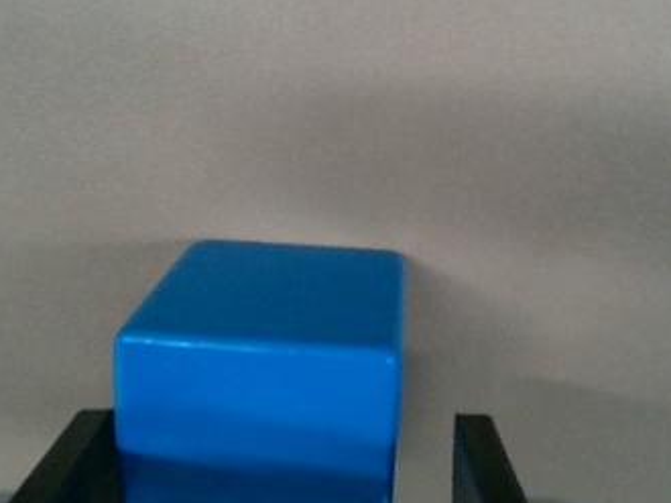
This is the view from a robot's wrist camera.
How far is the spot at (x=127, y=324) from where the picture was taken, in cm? Roughly 13.7cm
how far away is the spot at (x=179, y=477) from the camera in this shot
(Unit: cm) Roughly 14.1cm
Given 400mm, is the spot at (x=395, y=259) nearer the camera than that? Yep
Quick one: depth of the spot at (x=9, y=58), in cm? Roughly 16.6cm
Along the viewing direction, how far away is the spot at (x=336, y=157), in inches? Roughly 6.6in
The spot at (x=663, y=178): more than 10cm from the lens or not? Yep
